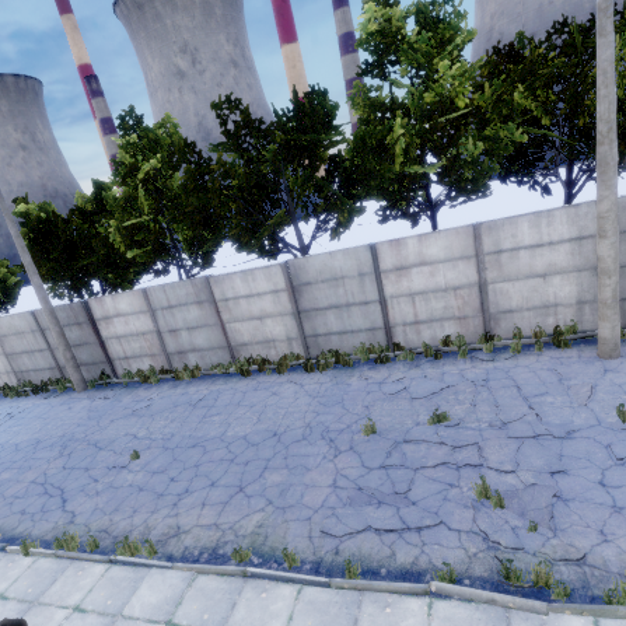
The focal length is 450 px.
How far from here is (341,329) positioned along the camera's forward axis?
51.4ft

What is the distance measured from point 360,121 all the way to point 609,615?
15167mm

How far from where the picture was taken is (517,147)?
18189 mm

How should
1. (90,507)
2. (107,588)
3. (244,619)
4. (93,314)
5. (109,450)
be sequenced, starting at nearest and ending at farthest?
(244,619) < (107,588) < (90,507) < (109,450) < (93,314)

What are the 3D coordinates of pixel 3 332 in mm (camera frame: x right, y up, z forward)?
(-14491, -956, 20085)

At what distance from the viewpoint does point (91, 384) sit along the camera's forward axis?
61.7ft

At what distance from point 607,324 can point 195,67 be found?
8651 centimetres

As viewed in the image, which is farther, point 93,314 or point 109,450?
point 93,314

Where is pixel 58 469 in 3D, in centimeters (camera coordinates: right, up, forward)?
(-747, -461, 1237)

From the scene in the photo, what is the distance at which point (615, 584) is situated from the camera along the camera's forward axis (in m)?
6.01

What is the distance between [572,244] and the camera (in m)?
13.0

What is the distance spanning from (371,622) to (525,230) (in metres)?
11.0

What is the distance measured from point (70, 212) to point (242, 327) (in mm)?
12532

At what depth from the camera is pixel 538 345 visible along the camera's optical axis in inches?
515

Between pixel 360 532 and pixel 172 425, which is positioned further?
pixel 172 425

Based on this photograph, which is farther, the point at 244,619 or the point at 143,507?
the point at 143,507

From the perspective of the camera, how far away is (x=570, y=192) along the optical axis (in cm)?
1798

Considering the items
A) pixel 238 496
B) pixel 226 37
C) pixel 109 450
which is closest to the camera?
pixel 238 496

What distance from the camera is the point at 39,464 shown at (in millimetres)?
12955

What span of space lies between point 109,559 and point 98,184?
76.2 feet

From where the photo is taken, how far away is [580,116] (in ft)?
49.5

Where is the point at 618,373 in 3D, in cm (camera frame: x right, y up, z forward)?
(729, -150, 1114)

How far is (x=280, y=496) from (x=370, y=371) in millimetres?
5850
